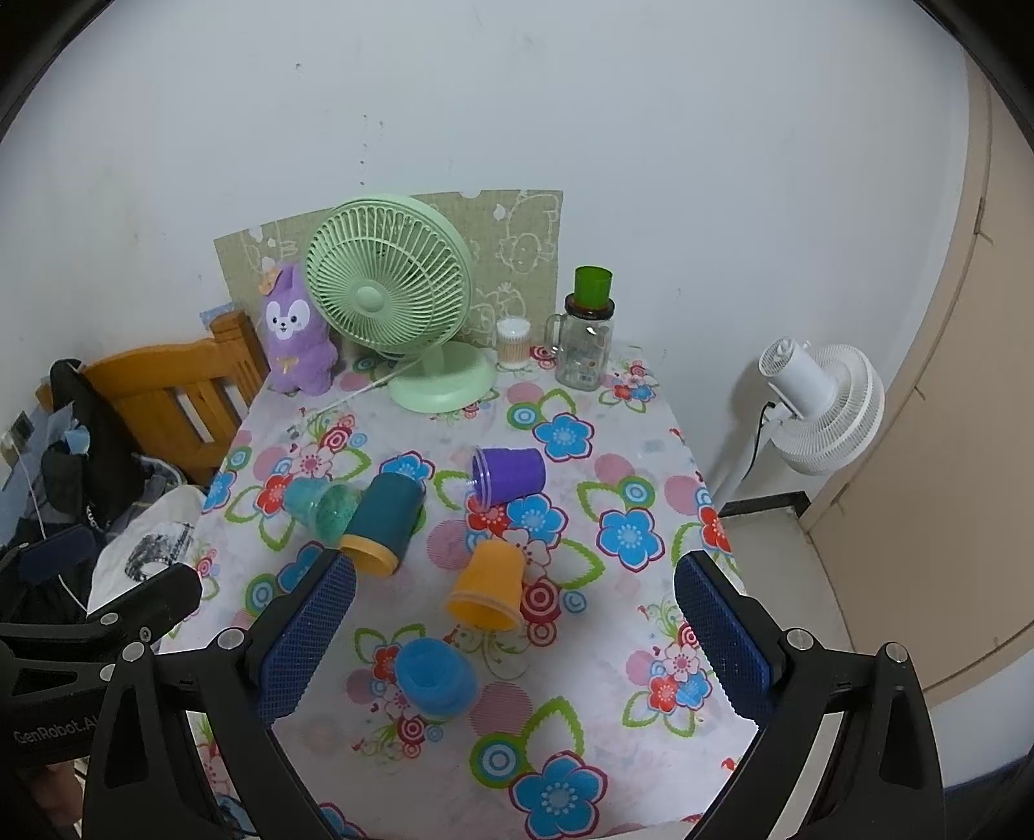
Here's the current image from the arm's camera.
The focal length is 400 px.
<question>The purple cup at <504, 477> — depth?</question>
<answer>Looks like 42.8 cm.</answer>
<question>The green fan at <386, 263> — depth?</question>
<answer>Looks like 36.8 cm.</answer>
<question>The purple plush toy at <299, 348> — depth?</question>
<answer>Looks like 56.0 cm.</answer>
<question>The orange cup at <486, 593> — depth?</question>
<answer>Looks like 32.1 cm.</answer>
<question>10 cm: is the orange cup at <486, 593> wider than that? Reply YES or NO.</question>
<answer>NO</answer>
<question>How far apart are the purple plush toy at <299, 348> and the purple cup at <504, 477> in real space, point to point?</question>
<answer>My estimate is 40.5 cm.</answer>
